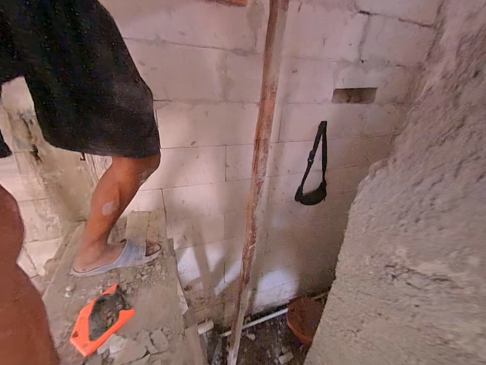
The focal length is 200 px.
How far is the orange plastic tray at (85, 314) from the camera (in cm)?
53.1
